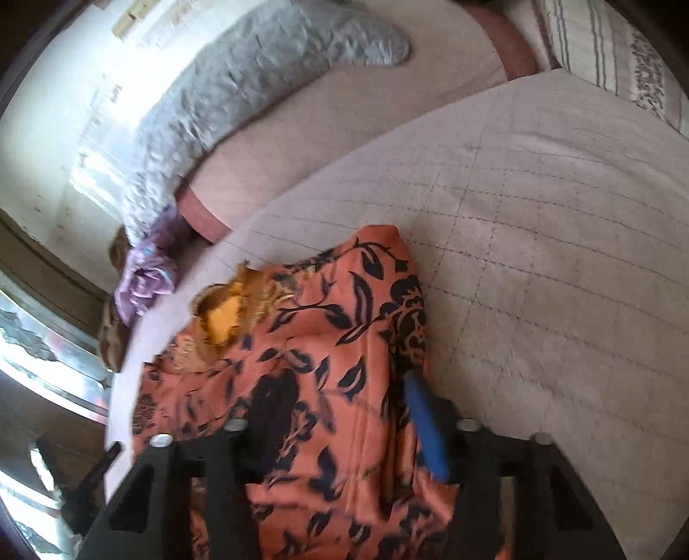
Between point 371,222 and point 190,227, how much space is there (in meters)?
0.53

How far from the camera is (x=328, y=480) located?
10.3 centimetres

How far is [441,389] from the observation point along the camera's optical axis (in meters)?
0.13

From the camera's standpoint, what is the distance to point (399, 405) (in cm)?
11.4

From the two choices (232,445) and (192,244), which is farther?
(192,244)

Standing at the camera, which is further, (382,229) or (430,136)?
(430,136)

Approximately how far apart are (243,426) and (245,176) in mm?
474

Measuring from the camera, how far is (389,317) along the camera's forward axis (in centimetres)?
14.8

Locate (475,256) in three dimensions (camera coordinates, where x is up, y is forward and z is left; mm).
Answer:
(29, 152, -80)

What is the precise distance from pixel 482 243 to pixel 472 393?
0.09 m

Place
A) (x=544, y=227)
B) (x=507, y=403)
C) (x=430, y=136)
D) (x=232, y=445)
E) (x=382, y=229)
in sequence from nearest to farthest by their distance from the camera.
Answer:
(x=232, y=445) → (x=507, y=403) → (x=544, y=227) → (x=382, y=229) → (x=430, y=136)

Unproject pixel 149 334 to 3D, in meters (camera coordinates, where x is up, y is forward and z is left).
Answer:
(-0.071, 0.482, 0.461)

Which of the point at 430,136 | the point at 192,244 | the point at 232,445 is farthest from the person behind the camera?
the point at 192,244

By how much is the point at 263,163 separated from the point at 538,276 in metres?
0.46

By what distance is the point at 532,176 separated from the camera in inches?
5.89

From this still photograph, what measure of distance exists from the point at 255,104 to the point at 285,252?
0.885 ft

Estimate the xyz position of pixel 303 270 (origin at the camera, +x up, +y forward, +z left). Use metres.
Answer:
(0.028, 0.224, 0.039)

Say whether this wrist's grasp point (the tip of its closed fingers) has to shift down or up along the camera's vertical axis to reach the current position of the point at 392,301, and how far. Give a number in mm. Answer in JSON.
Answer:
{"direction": "up", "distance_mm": 37}

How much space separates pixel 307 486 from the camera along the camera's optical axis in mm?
107

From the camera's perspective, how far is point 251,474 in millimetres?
62

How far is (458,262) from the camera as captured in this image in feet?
0.52

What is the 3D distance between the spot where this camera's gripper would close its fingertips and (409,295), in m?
0.06

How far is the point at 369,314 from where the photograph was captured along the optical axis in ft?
0.52

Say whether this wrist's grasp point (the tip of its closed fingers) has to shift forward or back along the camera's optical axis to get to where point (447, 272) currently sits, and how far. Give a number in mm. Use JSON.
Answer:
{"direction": "forward", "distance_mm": 30}

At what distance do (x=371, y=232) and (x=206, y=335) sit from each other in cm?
23.9

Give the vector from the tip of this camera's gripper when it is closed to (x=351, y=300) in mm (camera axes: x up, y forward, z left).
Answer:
(38, 41, 0)
